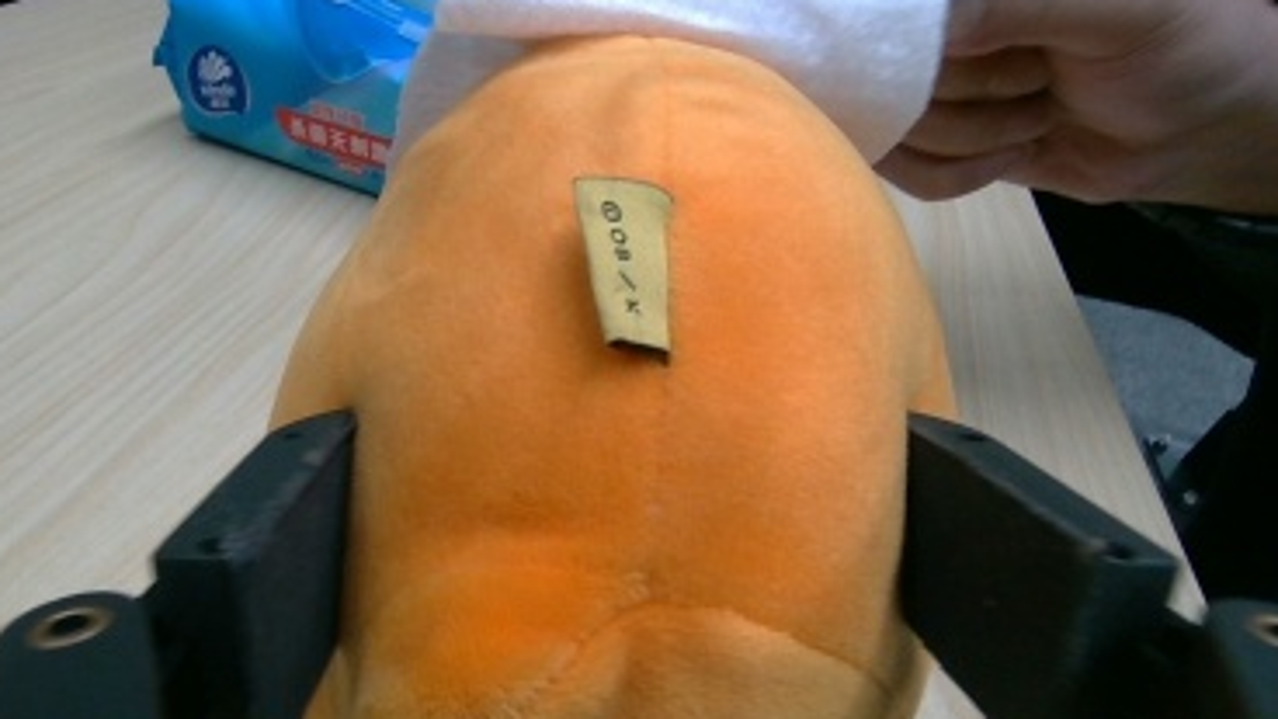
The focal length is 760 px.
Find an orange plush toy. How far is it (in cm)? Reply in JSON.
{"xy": [619, 335], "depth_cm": 7.3}
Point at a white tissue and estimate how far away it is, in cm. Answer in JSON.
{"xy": [845, 39], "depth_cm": 12.1}
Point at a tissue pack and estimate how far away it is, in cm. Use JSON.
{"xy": [289, 60], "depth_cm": 29.1}
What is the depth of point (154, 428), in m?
0.208
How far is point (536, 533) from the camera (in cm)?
7.3
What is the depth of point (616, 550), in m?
0.072
